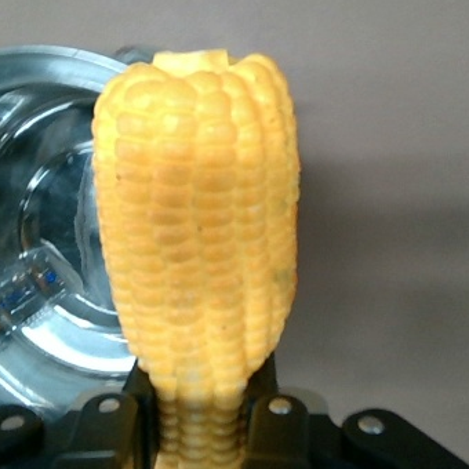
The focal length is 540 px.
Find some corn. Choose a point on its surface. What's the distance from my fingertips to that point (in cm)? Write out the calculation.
Where the fingertips would meet: pixel (211, 367), depth ≈ 16.4 cm
Corn: pixel (195, 153), depth ≈ 11.3 cm
Ahead = object depth - fingertip depth = 11.3 - 16.4 = -5.1 cm
Right of the fingertips ≈ 0.0 cm
Down from the fingertips ≈ -6.4 cm
Total distance = √(ahead² + right² + down²) = √((-5.1)² + 0.0² + (-6.4)²) = 8.2 cm
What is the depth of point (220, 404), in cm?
12.8
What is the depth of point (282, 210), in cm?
12.1
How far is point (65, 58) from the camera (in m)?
0.258
